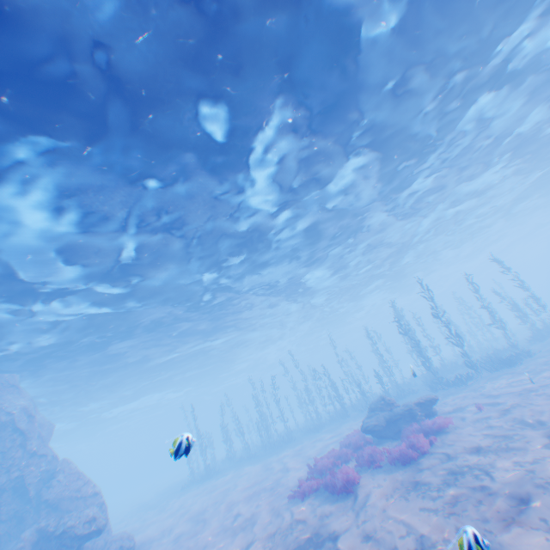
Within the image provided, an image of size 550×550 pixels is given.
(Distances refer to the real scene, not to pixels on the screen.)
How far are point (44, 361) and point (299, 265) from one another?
66.8ft

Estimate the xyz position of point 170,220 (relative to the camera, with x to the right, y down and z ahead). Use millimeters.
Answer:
(-4862, -2541, 12805)

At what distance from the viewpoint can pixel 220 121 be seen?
9633 millimetres

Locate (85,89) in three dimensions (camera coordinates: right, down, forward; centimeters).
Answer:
(-511, -500, 742)

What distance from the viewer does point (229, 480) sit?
872 inches

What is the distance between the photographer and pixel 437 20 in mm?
9516

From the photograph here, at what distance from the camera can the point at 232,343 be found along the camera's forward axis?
36250 mm

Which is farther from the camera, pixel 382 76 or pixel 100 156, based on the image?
pixel 382 76

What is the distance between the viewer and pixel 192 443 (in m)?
5.06

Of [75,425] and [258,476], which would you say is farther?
[75,425]

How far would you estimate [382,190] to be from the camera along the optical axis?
1777 centimetres

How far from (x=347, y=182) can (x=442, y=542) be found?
48.0 feet

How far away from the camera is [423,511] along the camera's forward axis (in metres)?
6.98

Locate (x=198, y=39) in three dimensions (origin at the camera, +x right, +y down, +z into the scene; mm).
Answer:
(-2054, -6370, 7426)

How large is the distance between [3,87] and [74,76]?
1612 mm

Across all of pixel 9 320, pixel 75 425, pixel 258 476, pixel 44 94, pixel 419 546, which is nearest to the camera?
pixel 419 546

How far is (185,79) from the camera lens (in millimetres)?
8117

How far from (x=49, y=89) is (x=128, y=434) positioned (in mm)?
95071

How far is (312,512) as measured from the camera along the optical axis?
384 inches

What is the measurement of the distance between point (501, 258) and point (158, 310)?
75.4 metres

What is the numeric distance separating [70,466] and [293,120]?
2384 cm

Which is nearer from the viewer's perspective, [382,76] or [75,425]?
[382,76]

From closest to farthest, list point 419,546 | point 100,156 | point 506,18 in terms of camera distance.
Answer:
1. point 419,546
2. point 100,156
3. point 506,18
